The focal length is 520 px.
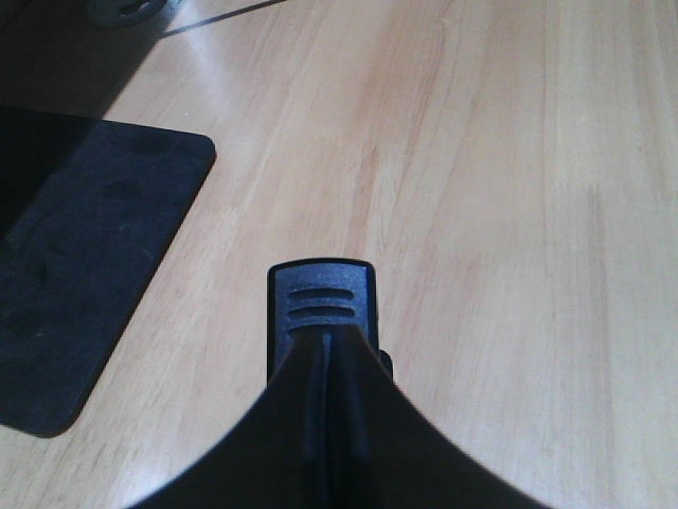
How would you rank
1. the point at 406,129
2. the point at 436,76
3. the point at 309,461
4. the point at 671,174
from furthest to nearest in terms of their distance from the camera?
the point at 436,76, the point at 406,129, the point at 671,174, the point at 309,461

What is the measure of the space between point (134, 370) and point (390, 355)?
0.117 meters

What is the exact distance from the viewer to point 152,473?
21.7 centimetres

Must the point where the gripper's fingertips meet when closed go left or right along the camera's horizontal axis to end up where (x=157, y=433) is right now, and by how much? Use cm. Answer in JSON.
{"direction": "left", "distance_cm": 7.3}

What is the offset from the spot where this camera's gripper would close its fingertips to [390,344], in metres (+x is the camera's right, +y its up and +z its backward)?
(0.028, -0.018, -0.108)

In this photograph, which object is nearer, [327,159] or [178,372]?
[178,372]

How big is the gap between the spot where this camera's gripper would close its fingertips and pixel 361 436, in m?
0.047

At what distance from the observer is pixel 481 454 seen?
0.199 meters

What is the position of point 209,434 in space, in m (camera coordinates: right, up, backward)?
(-0.050, -0.084, -0.222)

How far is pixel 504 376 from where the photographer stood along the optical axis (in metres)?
0.214

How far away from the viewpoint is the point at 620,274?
0.234 metres

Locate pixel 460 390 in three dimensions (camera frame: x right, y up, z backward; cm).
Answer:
(5.4, -6.3, -21.3)

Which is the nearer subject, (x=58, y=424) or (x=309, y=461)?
(x=309, y=461)

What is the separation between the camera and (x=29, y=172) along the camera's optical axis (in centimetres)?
33.1

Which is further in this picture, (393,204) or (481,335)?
(393,204)

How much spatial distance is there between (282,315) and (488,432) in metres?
0.111

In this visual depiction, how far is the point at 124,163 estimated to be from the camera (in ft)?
1.052

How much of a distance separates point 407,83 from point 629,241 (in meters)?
0.162

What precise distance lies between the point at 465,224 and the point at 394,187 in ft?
0.144

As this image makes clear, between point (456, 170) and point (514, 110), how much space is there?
0.192ft

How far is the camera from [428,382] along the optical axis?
217 mm

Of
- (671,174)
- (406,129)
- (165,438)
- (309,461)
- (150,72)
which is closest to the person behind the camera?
(309,461)

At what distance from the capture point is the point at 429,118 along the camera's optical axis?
31.1cm

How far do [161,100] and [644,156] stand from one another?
11.84 inches

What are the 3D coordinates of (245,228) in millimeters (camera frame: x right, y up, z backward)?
(-44, 3, -279)

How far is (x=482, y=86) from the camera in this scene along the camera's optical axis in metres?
0.322

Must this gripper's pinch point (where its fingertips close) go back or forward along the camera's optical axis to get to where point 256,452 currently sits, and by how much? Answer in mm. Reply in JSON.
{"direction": "back", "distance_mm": 52}
